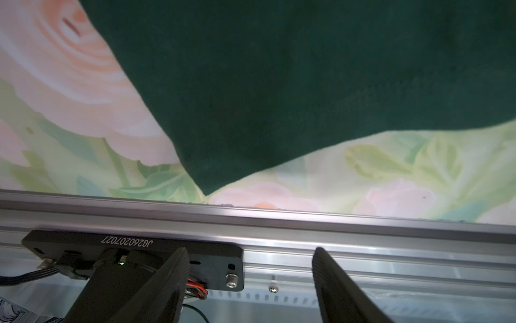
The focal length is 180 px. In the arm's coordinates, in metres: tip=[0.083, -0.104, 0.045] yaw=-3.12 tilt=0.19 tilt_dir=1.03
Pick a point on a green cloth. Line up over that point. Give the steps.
Green cloth: at (264, 81)
Going straight down, the gripper lands at: (257, 207)
Error right in the image ≈ 0.003 m
Error up in the image ≈ 0.075 m
Image right, in the arm's axes = (cos(yaw), sin(yaw)) = (cos(-3.12), sin(-3.12)) = (-1.000, -0.022)
Image up, in the arm's axes = (-sin(yaw), cos(yaw)) = (0.022, -1.000)
Move = error right · image right + error up · image up = 0.003 · (-1.000, -0.022) + 0.075 · (0.022, -1.000) = (-0.001, -0.075) m
New position = tip + move = (0.083, -0.104) + (-0.001, -0.075) = (0.082, -0.179) m
Length of the move = √((-0.001)² + (-0.075)²) = 0.075 m
Lined up already (within 0.02 m)? 0.075 ≥ 0.02, so no
